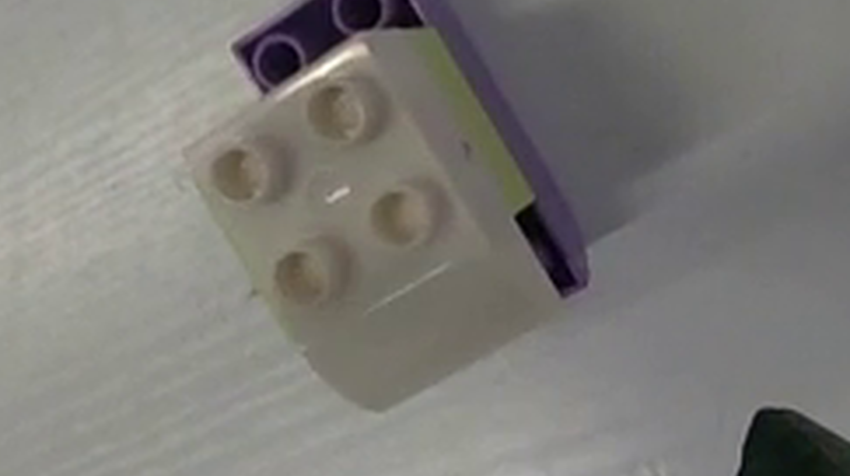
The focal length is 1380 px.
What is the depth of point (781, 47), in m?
0.221
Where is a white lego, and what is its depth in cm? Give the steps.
Position in the image: (358, 183)
Endpoints: (298, 78), (464, 363)
Size in the image = √((464 - 298)² + (363 - 78)²) = 330 px
Real size ≈ 4.5 cm
Distance = focal length · real size / size in the image = 1380 · 4.5 / 330 = 18.8 cm
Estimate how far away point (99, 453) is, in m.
0.269
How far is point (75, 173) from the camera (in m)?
0.260
